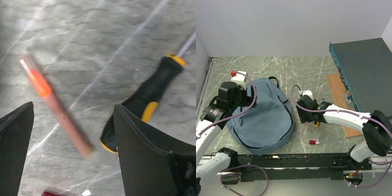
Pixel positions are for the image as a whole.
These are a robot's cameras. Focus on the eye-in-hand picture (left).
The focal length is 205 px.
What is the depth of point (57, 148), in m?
0.210
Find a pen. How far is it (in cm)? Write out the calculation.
Position in the image: (54, 104)
Edge pixels: (23, 57), (88, 157)
Apparent size = √((88 − 23)² + (157 − 57)²) = 119 px
Actual size ≈ 11.8 cm
Depth = focal length × actual size / apparent size = 205 × 11.8 / 119 = 20.3 cm
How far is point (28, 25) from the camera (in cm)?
17.4
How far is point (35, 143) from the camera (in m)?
0.207
